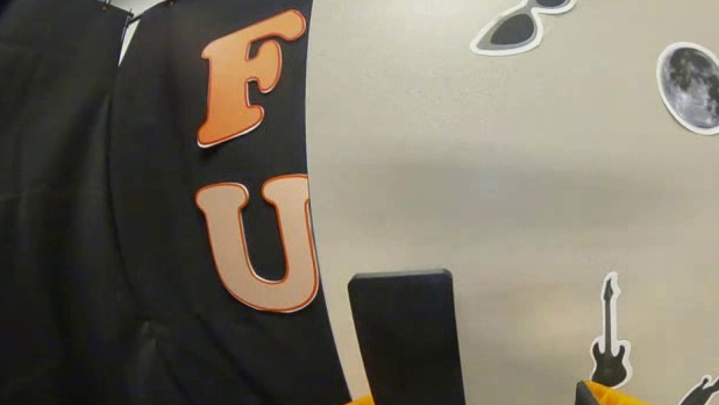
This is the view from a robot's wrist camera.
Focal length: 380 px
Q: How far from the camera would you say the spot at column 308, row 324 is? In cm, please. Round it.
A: The spot at column 308, row 324 sits about 60cm away.
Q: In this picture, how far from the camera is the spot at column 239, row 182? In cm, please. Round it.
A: It's 64cm away.
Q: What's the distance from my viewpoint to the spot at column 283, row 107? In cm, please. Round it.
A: Somewhere near 62cm.
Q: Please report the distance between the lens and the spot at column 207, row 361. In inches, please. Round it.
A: Close to 28in.
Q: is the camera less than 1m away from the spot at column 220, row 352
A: yes
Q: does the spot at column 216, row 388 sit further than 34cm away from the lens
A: yes
